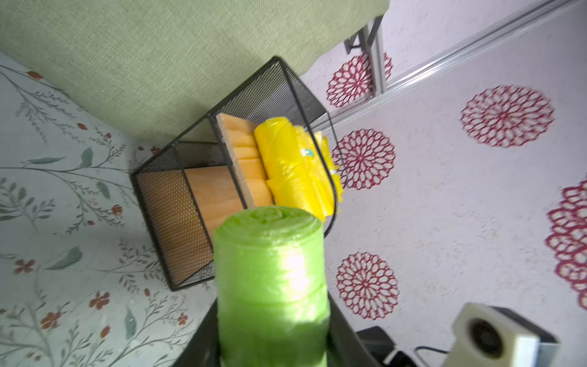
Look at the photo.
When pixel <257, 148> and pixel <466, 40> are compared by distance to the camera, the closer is pixel <257, 148>.
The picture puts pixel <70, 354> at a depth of 18 cm.
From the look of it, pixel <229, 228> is 7 cm from the camera.
